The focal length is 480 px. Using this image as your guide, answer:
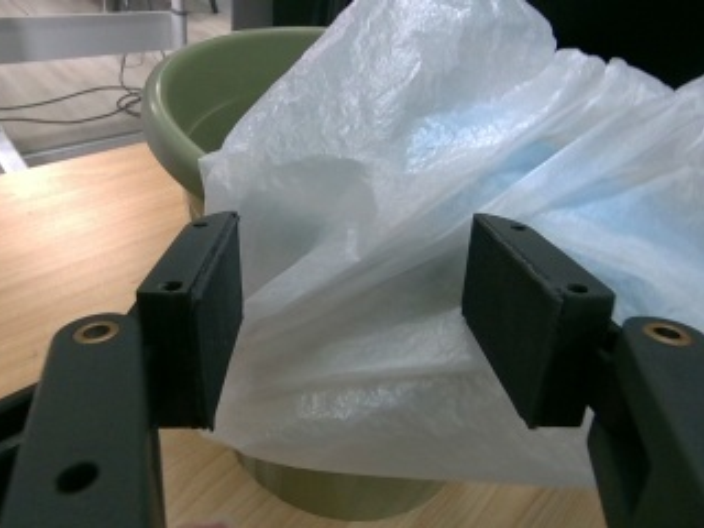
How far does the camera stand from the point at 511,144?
12.6cm

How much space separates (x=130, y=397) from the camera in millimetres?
59

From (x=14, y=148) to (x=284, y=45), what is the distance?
5.487 feet

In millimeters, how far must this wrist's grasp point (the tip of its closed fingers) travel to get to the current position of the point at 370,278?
11

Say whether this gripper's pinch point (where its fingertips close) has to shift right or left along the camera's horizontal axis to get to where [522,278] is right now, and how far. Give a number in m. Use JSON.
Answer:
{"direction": "right", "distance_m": 0.031}

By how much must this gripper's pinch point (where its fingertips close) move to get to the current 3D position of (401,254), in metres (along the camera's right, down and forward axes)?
(0.012, 0.002, 0.004)

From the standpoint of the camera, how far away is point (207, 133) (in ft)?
0.731

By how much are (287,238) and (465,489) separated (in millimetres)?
227

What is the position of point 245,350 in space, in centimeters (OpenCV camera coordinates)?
(-2.8, 2.3, 12.3)

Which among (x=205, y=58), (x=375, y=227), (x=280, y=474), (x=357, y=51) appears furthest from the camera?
(x=280, y=474)

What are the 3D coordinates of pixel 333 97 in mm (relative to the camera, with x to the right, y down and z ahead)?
(-5, -46, 132)

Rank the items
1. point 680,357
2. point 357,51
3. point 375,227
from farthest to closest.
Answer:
point 357,51
point 375,227
point 680,357

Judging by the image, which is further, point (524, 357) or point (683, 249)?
point (683, 249)

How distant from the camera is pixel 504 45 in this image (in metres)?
0.148

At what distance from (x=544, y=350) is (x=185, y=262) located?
6.3cm

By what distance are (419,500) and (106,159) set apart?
44.4 centimetres

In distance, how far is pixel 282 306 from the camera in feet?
0.375

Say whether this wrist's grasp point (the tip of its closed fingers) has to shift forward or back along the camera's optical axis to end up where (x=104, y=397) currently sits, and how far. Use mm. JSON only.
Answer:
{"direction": "back", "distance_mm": 49}

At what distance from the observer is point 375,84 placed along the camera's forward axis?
13.4cm

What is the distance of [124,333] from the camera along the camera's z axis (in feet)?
0.233

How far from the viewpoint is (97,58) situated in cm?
228.3

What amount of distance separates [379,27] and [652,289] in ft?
0.339

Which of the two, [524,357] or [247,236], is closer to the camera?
[524,357]

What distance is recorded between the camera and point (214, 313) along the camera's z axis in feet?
0.279

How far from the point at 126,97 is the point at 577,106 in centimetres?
223.4

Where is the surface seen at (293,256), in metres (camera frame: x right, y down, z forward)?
(-0.015, -0.002, 0.122)

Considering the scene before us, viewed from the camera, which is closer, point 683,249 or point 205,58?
point 683,249
